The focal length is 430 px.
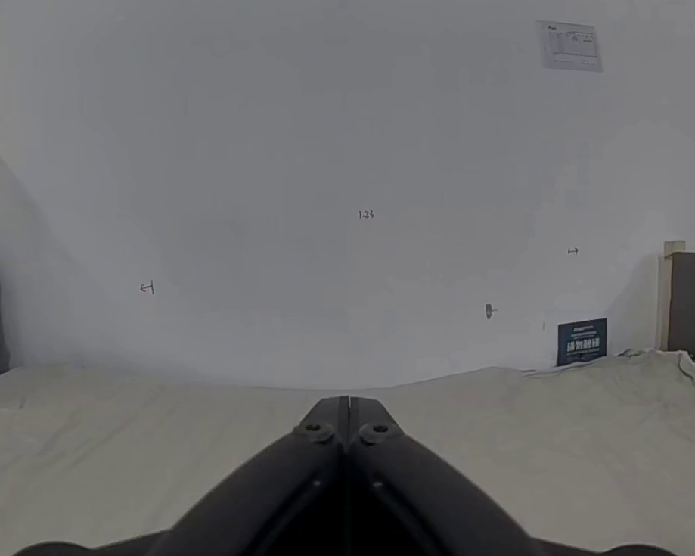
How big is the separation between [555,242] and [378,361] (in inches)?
24.05

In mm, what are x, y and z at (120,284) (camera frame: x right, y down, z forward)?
(-680, 38, 1179)

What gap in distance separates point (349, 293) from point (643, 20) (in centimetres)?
136.2

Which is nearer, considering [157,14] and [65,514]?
[65,514]

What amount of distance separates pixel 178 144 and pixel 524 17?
1.117 metres

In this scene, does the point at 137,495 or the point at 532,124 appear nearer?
the point at 137,495

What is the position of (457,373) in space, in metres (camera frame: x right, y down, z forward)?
(0.308, 0.276, 1.183)

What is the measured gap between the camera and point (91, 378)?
108.0 centimetres

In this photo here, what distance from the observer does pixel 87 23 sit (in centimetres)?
108.2

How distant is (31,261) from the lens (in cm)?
117.9

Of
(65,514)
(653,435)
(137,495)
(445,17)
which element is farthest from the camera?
(445,17)

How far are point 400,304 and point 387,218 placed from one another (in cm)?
23.8

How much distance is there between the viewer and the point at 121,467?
2.171 feet

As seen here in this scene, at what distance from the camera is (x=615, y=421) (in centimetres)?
74.4

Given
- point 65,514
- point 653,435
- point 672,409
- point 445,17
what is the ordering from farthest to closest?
point 445,17 → point 672,409 → point 653,435 → point 65,514

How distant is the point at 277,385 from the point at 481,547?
1.190 m

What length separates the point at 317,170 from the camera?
113.2cm

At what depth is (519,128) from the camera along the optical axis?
1.110 metres

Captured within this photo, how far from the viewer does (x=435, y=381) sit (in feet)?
3.722

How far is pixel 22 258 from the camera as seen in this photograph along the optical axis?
1.178 meters

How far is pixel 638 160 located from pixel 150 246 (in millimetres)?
1515

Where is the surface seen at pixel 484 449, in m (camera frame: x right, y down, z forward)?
(0.250, 0.325, 0.741)
